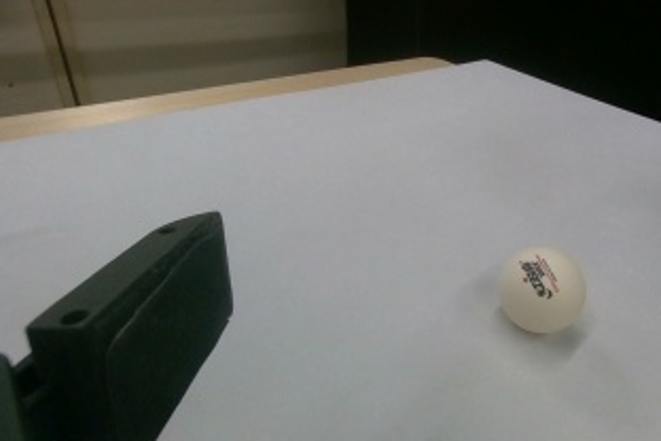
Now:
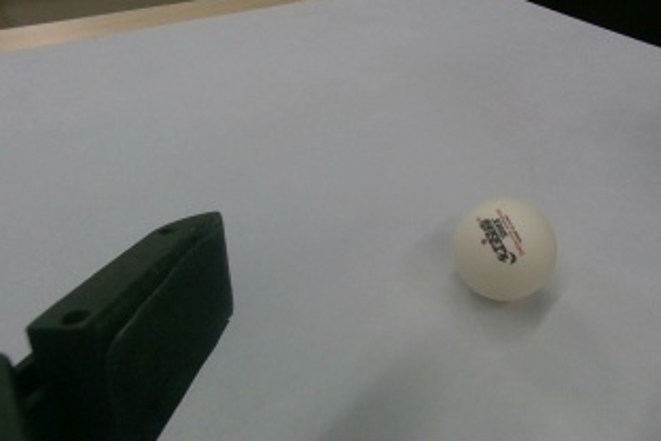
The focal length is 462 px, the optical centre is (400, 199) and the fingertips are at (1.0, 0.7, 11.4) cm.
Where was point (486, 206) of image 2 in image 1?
[525, 252]
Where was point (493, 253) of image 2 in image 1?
[533, 289]
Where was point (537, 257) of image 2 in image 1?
[570, 295]
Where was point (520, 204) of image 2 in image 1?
[555, 252]
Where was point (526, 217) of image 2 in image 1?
[561, 263]
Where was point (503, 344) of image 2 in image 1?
[539, 371]
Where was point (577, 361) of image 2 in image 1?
[605, 387]
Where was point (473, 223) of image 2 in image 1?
[515, 266]
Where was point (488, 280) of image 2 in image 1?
[528, 314]
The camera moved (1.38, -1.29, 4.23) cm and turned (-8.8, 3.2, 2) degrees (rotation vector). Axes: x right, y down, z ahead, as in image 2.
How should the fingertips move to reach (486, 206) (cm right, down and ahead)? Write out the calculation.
In image 1: (525, 252)
Lens distortion: small
Without the rotation = (525, 252) rotated by (8.8, -3.2, -2) degrees = (498, 177)
Parallax in y = 177 − 206 = -29 px
Pixels from centre = 177 − 199 = -22 px
Depth = (focal length × move down − pixels from centre × move ahead) / parallax = (462 × (-1.29) − (-22) × 4.23) / (-29) = (-595.98 − (-93.06)) / (-29) = -502.92 / (-29) = 17.3 cm
Right of the camera = (x − centre x) × depth / focal length = (486 − 400) × 17.3 / 462 = 3.2 cm
Down from the camera = (y − centre y) × depth / focal length = (206 − 199) × 17.3 / 462 = 0.3 cm
From the fingertips = (right, down, depth) − fingertips = (3.2, 0.3, 17.3) − (1.0, 0.7, 11.4) = (2.2, -0.4, 5.9) cm
Would the fingertips close on that exact spot? no
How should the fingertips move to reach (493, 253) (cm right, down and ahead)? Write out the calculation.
In image 1: (533, 289)
Lens distortion: small
Without the rotation = (533, 289) rotated by (8.8, -3.2, -2) degrees = (505, 212)
Parallax in y = 212 − 253 = -41 px
Pixels from centre = 212 − 199 = 13 px
Depth = (focal length × move down − pixels from centre × move ahead) / parallax = (462 × (-1.29) − 13 × 4.23) / (-41) = (-595.98 − 54.99) / (-41) = -650.97 / (-41) = 15.9 cm
Right of the camera = (x − centre x) × depth / focal length = (493 − 400) × 15.9 / 462 = 3.2 cm
Down from the camera = (y − centre y) × depth / focal length = (253 − 199) × 15.9 / 462 = 1.9 cm
From the fingertips = (right, down, depth) − fingertips = (3.2, 1.9, 15.9) − (1.0, 0.7, 11.4) = (2.2, 1.2, 4.5) cm
Would the fingertips close on that exact spot? no
